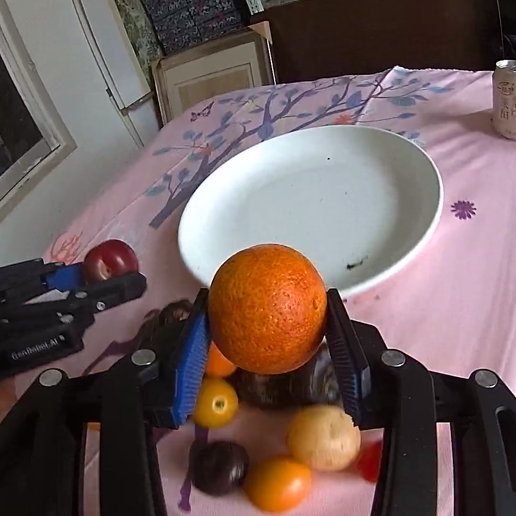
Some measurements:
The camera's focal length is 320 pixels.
Input: If I poke the drink can located at (515,85) on its right side, will it slide toward the centre of the photo?
Output: yes
Input: If a grayscale depth render shows close things white and distant things black, which would be whiter, the yellow fruit located at (324,438) or the drink can located at (515,85)?
Output: the yellow fruit
Input: If the camera image were flipped horizontally, on which side of the drink can located at (515,85) would the big orange located at (266,304) appear, left or right?
Output: right
Input: A graduated filter darkens the photo progressively toward its top edge. Which of the red tomato located at (110,259) or the drink can located at (515,85) gets darkened more?
Output: the drink can
Input: After rotating the image 180 degrees, is the big orange located at (266,304) on the left or right of the red tomato located at (110,259)?
Output: left
Input: If the yellow fruit located at (324,438) were spun around to face directly away from the red tomato located at (110,259), which side of the picture would it be facing, right or left?
Output: right
